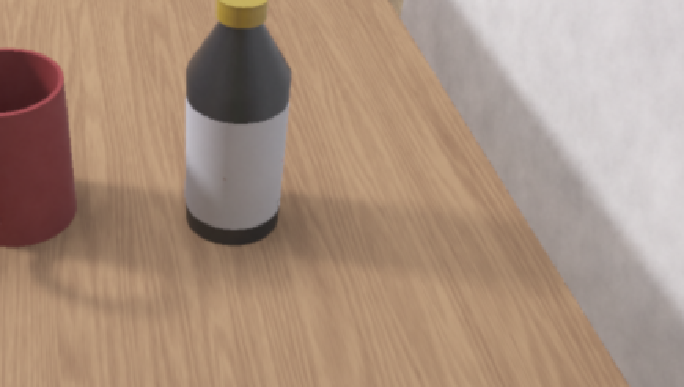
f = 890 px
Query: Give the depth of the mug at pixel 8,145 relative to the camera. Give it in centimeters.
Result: 51.2 cm
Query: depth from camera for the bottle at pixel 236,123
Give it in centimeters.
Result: 52.7 cm
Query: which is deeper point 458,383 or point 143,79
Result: point 143,79
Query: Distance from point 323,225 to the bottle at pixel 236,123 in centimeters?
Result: 12.0 cm
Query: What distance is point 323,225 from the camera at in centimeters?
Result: 61.6 cm
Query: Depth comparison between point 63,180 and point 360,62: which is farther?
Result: point 360,62
